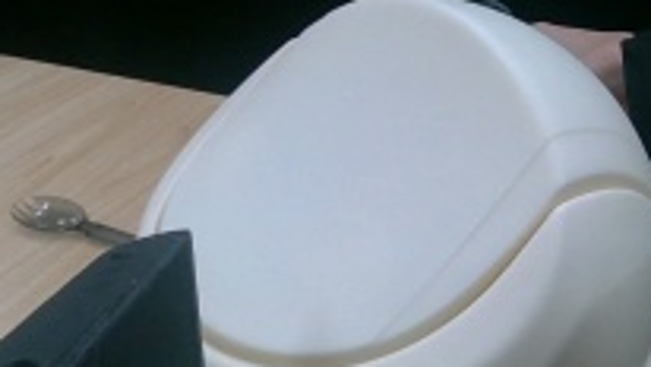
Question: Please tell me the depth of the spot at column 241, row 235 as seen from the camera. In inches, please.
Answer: 6.4 inches

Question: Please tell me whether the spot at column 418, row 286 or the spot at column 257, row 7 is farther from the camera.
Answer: the spot at column 257, row 7

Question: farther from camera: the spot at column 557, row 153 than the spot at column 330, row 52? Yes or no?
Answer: no

